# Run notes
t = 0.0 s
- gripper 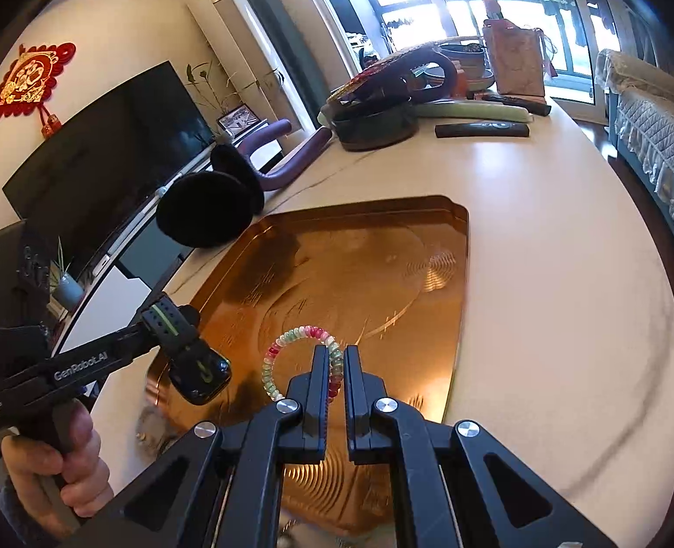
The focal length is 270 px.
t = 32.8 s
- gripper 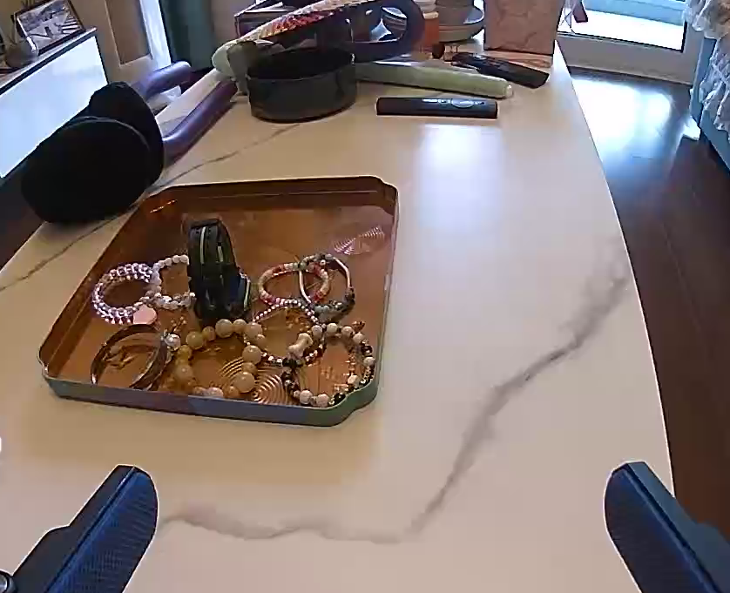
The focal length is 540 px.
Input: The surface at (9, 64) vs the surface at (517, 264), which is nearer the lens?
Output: The surface at (517, 264).
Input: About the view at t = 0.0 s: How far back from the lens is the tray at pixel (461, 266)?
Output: Approx. 17.9 centimeters.
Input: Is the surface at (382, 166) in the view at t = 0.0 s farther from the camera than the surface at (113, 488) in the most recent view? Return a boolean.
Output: True
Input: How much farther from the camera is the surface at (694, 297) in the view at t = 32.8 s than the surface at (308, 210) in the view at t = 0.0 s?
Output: 62.9 centimeters.
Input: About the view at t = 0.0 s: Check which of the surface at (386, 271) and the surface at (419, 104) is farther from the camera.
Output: The surface at (419, 104).
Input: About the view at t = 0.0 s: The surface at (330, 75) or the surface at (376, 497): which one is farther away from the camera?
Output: The surface at (330, 75).
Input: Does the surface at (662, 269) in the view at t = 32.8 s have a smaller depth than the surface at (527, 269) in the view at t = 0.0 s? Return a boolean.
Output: False
